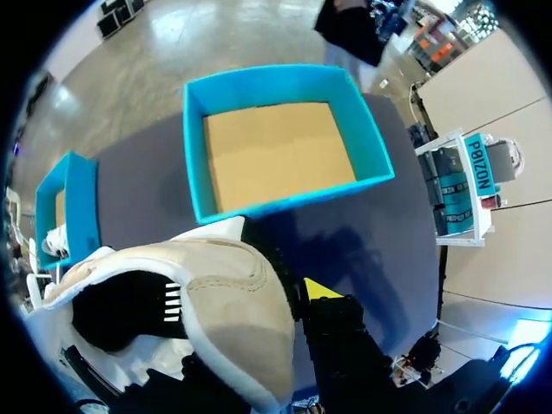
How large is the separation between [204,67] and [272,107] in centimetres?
154.1

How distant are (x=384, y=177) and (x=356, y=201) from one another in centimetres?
14.2

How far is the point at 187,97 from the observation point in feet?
0.92

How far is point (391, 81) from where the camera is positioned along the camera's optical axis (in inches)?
61.65

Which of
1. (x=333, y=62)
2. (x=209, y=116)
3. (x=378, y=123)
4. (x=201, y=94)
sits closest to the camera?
(x=201, y=94)

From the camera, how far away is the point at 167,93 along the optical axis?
3.973 ft

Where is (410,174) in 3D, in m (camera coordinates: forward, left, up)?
(0.479, -0.445, 0.115)

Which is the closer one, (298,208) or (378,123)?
(298,208)

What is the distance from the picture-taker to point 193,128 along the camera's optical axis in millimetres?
303

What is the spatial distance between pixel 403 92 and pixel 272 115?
233.2 centimetres

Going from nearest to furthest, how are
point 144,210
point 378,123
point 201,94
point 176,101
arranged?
point 201,94, point 144,210, point 378,123, point 176,101

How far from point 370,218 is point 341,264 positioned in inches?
5.74

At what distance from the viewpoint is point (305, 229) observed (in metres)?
0.42

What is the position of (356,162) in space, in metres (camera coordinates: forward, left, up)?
(0.424, -0.203, 0.114)

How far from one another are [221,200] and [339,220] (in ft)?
0.93

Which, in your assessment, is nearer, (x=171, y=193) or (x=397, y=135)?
(x=171, y=193)

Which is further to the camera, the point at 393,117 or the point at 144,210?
the point at 393,117

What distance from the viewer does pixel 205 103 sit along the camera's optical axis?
367 millimetres

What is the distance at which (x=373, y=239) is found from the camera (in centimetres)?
43.5

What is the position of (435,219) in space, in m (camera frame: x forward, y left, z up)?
(1.080, -1.308, -0.089)

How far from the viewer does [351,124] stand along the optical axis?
39.6 centimetres

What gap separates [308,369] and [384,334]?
0.889 feet

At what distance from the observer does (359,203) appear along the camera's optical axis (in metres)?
0.44
